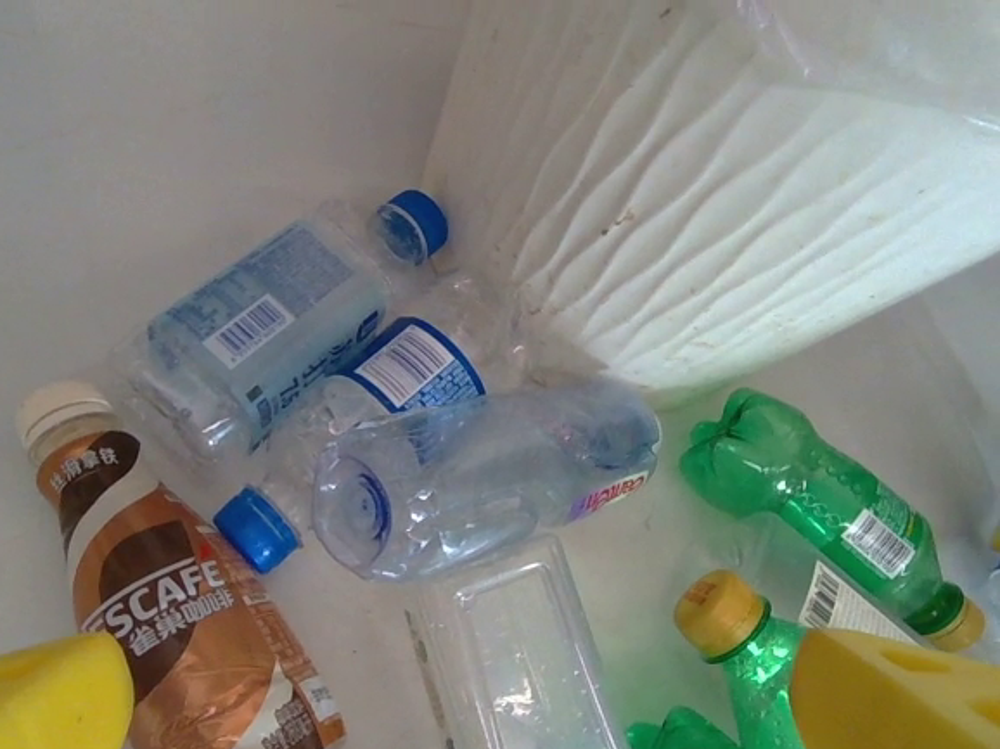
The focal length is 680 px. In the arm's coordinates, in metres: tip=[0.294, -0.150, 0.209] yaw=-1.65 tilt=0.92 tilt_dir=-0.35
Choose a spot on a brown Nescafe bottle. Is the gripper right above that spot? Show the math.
Brown Nescafe bottle: pixel (236, 713)
Where the gripper would land: (308, 699)
Gap right in the image ~ -0.022 m
Gap up in the image ~ -0.005 m
Image right, in the arm's axes = (cos(yaw), sin(yaw)) = (cos(-1.65), sin(-1.65)) = (-0.079, -0.997)
Image up, in the arm's axes = (-sin(yaw), cos(yaw)) = (0.997, -0.079)
Move = gap right * image right + gap up * image up = -0.022 * (-0.079, -0.997) + (-0.005) * (0.997, -0.079) = (-0.003, 0.022) m
Target = tip + move = (0.294, -0.150) + (-0.003, 0.022) = (0.291, -0.128) m
Distance to move = sqrt((-0.003)**2 + 0.022**2) = 0.022 m
Lined up (within 0.02 m)? 0.022 >= 0.02, so no
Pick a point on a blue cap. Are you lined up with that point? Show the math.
Blue cap: pixel (248, 519)
Where the gripper would land: (308, 699)
Gap right in the image ~ -0.024 m
Gap up in the image ~ 0.061 m
Image right, in the arm's axes = (cos(yaw), sin(yaw)) = (cos(-1.65), sin(-1.65)) = (-0.079, -0.997)
Image up, in the arm's axes = (-sin(yaw), cos(yaw)) = (0.997, -0.079)
Move = gap right * image right + gap up * image up = -0.024 * (-0.079, -0.997) + 0.061 * (0.997, -0.079) = (0.063, 0.019) m
Target = tip + move = (0.294, -0.150) + (0.063, 0.019) = (0.357, -0.131) m
Distance to move = sqrt(0.063**2 + 0.019**2) = 0.066 m
Lined up (within 0.02 m)? 0.066 >= 0.02, so no
